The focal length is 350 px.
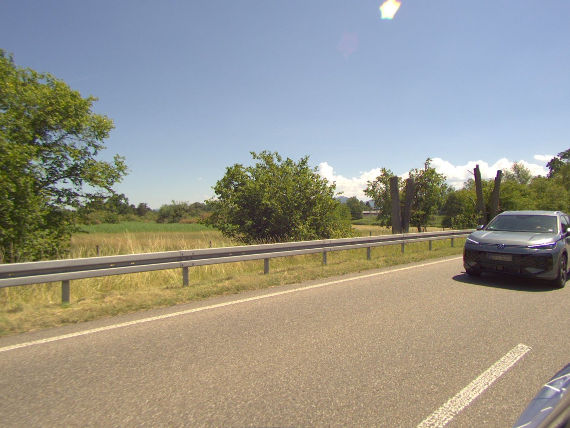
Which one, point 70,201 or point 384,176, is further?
point 384,176

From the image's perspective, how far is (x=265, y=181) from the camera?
13795 millimetres

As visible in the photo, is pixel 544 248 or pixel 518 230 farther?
pixel 518 230

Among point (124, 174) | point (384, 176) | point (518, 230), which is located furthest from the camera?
point (384, 176)

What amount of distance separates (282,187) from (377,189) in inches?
1374

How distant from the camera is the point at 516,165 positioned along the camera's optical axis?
188 ft

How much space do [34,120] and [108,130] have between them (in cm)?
196

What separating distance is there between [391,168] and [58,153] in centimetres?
4081

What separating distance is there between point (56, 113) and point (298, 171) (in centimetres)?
962

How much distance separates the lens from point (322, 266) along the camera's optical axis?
8.84m

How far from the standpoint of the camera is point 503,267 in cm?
753

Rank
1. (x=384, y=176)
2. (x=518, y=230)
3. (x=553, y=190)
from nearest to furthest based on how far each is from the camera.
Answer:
(x=518, y=230), (x=384, y=176), (x=553, y=190)

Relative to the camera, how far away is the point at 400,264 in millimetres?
10110

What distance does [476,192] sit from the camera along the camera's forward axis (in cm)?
4061

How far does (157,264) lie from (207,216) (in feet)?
27.6

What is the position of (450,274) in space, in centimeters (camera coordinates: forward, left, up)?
(856, -393, -137)

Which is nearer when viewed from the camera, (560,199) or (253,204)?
(253,204)

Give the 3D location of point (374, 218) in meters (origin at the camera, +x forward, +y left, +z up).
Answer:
(44.15, -11.10, -0.48)

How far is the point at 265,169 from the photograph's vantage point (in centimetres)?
1501

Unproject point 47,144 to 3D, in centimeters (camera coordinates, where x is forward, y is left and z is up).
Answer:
(976, 673, 189)

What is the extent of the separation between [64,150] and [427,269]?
9983 mm

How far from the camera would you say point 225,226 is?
14952mm

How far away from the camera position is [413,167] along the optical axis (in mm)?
43202
